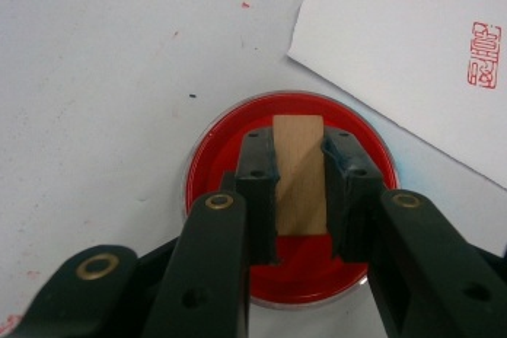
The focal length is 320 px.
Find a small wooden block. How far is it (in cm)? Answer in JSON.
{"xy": [297, 128], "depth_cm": 9.2}
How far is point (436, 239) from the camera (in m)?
0.06
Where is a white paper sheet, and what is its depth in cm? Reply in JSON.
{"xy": [397, 50], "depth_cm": 14.1}
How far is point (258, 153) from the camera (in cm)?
8.9
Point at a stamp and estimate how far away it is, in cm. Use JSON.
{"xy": [482, 76], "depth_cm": 14.0}
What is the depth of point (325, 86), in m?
0.14
